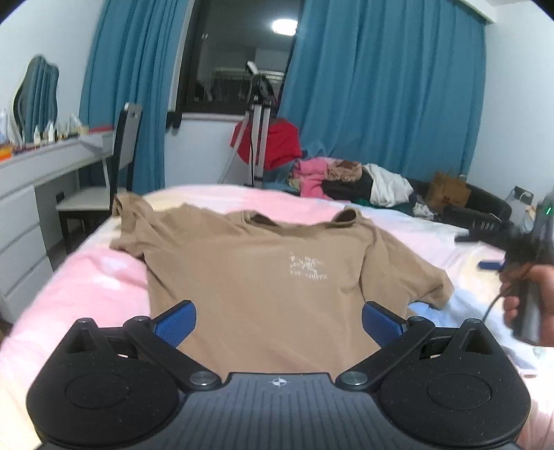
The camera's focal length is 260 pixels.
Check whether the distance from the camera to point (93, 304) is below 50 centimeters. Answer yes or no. yes
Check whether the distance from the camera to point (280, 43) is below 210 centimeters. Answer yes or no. yes
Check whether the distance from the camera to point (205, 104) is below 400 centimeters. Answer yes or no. yes
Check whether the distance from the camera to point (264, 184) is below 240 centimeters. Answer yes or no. yes
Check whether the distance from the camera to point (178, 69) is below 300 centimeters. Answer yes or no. yes
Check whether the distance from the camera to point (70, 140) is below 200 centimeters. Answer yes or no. yes
